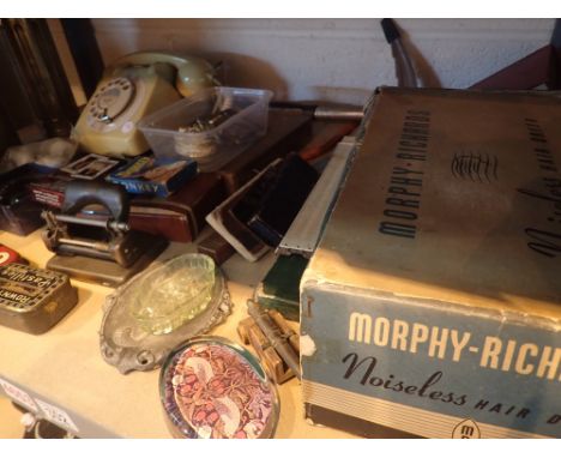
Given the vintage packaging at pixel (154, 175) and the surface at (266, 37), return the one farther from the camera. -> surface at (266, 37)
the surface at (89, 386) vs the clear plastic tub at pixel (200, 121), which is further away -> clear plastic tub at pixel (200, 121)
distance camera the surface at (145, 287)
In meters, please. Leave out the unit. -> 0.666
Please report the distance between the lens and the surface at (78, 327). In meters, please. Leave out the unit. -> 0.642
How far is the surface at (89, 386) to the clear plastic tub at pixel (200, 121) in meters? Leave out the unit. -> 0.364
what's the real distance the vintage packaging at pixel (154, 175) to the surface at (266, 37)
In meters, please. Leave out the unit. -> 0.301
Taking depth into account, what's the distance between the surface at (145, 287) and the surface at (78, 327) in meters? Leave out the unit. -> 0.076
